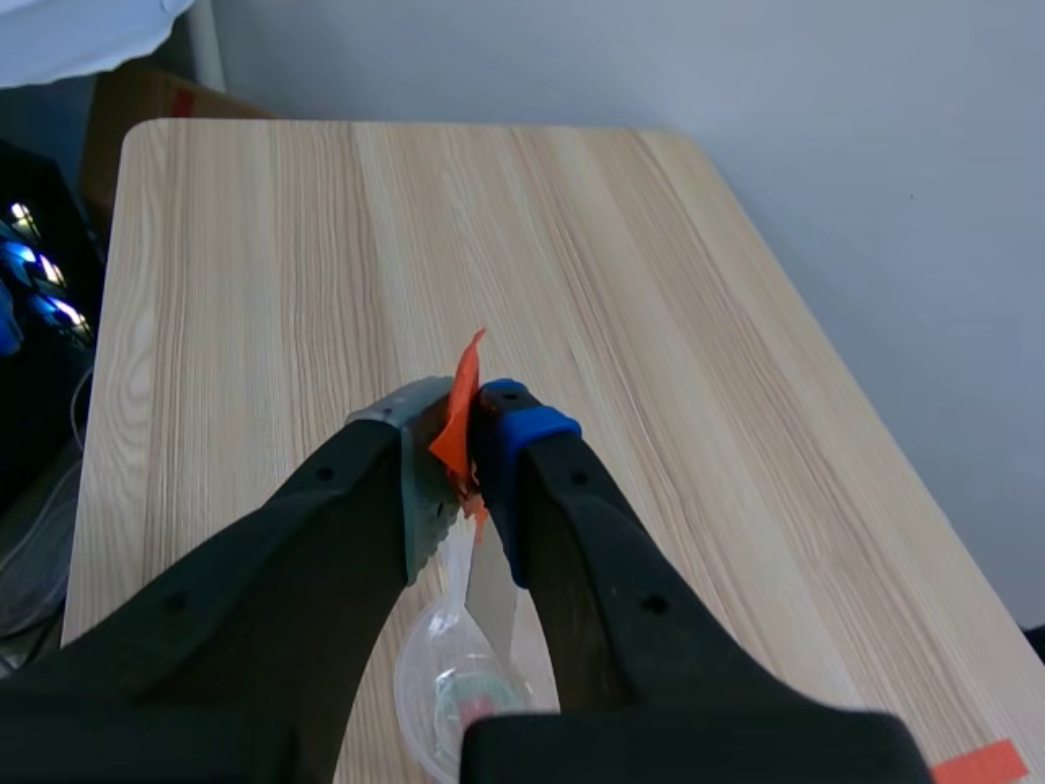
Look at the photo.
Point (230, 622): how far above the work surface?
Its height is 0.327 m.
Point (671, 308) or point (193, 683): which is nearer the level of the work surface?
Point (671, 308) is lower.
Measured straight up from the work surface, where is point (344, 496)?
It's 0.316 m up.
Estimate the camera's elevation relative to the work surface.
It's 0.396 m up.
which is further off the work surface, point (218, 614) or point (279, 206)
Point (218, 614) is higher.
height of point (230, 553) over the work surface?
It's 0.323 m up.
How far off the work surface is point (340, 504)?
It's 0.316 m up.
